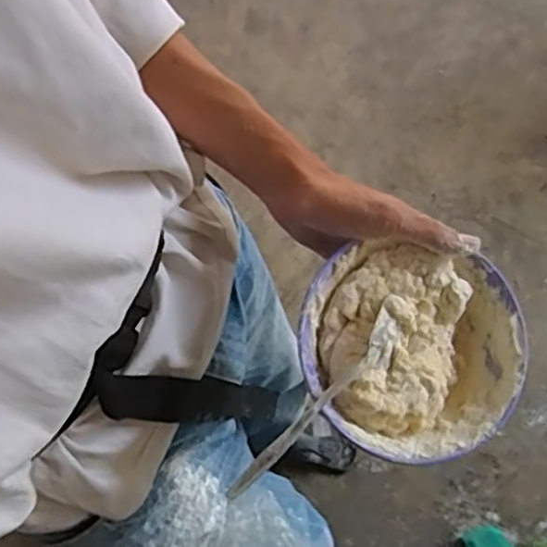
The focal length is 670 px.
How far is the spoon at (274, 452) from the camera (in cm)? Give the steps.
Edges: (389, 313), (232, 499)
Real span across the line of sight ≈ 14.5 cm
Span in pixels = √((389 − 232)² + (499 − 313)²) = 243 px
Distance from the camera = focal length × real span ÷ span in pixels = 670 × 14.5 ÷ 243 = 40.0 cm
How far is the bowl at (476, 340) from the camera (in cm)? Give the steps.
Edges: (298, 350), (527, 350)
Real span across the line of sight ≈ 15.0 cm
Span in pixels = 527 − 298 = 229 px
Distance from the camera = focal length × real span ÷ span in pixels = 670 × 15.0 ÷ 229 = 43.9 cm
